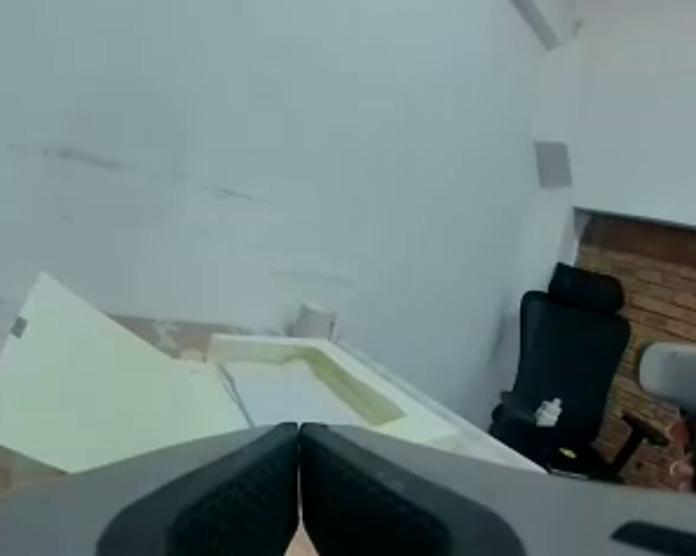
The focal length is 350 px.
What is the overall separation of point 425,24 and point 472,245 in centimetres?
75.5

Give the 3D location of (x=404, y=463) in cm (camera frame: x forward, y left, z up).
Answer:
(9.1, -1.6, -5.0)

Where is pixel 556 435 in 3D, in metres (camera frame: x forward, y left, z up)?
(1.337, -0.872, -0.646)

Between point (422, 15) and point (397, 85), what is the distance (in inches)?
10.15

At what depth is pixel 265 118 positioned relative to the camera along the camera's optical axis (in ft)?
2.24

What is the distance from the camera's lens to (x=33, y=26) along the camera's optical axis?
1.194ft

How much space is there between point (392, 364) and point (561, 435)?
84.9 centimetres

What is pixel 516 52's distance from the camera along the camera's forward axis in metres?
1.23

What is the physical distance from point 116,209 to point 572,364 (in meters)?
1.67

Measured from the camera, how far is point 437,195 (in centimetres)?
108.6

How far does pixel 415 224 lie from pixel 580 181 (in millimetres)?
962

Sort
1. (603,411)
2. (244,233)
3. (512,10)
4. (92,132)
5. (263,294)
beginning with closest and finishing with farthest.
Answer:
(92,132) < (244,233) < (263,294) < (512,10) < (603,411)

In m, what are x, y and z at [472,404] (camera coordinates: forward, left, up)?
(1.657, -0.606, -0.608)

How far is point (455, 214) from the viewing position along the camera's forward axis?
3.844ft

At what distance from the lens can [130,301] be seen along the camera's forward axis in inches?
23.75

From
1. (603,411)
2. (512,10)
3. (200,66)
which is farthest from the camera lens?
(603,411)

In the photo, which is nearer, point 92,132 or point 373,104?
point 92,132

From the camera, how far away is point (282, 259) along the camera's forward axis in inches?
31.39

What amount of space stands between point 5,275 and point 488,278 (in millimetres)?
1514

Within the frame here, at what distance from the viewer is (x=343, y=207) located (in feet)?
2.85

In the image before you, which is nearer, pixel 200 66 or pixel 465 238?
pixel 200 66

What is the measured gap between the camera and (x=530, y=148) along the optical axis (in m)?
1.43
